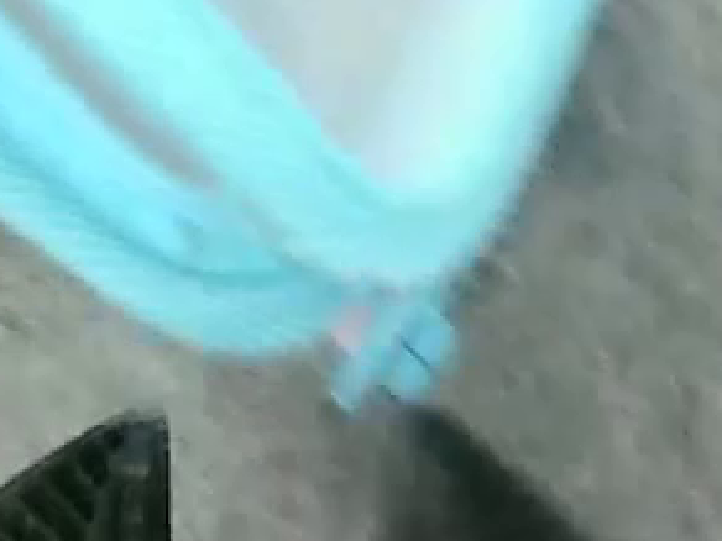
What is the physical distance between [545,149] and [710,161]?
0.03m

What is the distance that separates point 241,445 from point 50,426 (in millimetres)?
32

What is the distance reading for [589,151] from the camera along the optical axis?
0.671 feet

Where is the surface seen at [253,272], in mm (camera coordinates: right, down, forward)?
(-16, 0, 164)

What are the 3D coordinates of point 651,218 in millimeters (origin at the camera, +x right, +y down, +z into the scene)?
(52, -9, 207)

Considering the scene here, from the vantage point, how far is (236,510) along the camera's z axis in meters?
0.18

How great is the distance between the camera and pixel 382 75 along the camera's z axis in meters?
0.20

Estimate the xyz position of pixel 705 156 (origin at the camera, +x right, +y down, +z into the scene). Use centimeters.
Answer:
(6.3, -2.1, 21.0)

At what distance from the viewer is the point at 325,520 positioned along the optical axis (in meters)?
0.19

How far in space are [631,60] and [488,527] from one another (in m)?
0.12

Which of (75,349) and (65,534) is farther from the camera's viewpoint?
(75,349)

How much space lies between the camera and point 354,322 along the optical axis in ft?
0.60

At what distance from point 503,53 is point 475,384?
0.06 metres

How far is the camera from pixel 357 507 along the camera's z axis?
191mm

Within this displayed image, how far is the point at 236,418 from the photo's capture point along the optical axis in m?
0.19

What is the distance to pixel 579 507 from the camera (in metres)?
0.20

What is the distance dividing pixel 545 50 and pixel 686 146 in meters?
0.04

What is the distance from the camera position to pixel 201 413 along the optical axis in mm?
184

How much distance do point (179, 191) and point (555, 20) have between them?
0.256 feet
